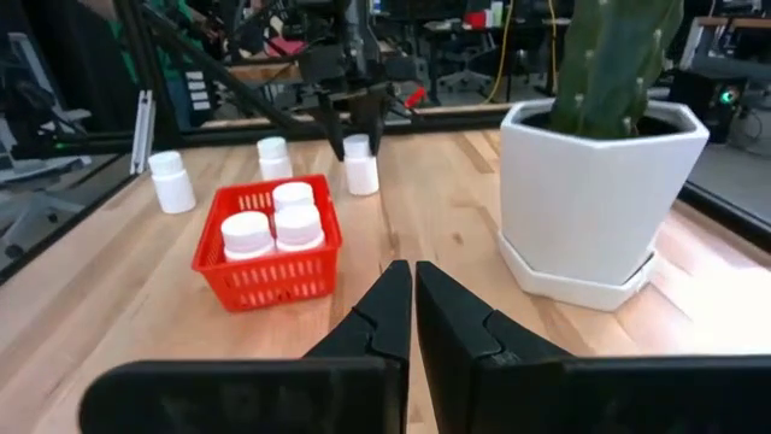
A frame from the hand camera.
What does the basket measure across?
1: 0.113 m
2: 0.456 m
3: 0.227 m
1
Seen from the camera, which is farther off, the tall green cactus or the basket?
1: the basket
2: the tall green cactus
1
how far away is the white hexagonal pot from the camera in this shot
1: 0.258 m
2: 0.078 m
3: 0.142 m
1
